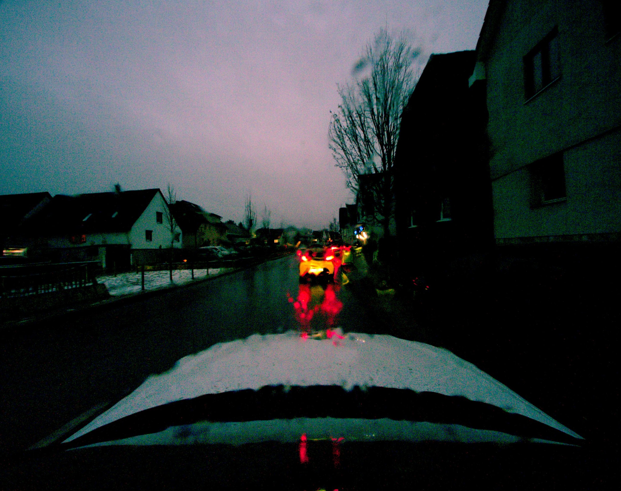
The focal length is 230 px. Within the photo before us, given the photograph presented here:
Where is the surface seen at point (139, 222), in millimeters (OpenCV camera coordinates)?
(-20289, -2444, 26866)

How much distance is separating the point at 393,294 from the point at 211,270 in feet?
38.5

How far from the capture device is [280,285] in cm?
914

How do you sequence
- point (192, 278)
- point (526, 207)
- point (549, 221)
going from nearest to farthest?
point (549, 221), point (526, 207), point (192, 278)

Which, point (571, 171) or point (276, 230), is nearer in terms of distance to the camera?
point (571, 171)

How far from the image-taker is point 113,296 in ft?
22.1

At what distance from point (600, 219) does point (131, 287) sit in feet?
47.0

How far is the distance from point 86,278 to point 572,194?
41.0ft

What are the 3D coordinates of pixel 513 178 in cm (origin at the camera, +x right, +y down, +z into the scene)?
(583, -191, 682)

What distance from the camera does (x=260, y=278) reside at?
11.1m

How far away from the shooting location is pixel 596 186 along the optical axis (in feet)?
15.5

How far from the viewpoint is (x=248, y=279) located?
10423 millimetres

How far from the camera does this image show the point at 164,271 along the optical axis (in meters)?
15.3

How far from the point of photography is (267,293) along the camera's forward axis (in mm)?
7563

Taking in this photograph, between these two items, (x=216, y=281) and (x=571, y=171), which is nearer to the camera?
(x=571, y=171)

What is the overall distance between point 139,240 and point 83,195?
12.6 meters

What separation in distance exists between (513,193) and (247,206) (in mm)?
21043

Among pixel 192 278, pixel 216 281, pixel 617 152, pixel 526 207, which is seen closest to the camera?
pixel 617 152

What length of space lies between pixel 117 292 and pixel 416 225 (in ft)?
46.3

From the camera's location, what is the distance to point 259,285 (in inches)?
354

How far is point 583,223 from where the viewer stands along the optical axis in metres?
5.00

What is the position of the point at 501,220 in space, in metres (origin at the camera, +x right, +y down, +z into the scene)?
(5.96, -0.74, 7.41)

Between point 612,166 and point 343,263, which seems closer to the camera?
point 612,166
